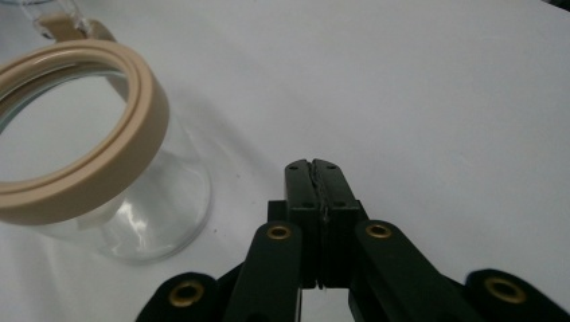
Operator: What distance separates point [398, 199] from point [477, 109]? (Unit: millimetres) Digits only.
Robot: 98
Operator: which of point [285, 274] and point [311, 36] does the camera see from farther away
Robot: point [311, 36]
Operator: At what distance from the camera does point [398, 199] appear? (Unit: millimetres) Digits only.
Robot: 180
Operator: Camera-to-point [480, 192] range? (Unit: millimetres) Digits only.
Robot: 180
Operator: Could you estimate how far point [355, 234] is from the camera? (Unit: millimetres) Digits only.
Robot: 68
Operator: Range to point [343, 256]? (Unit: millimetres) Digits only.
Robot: 75
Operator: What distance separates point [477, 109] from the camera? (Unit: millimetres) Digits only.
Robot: 211
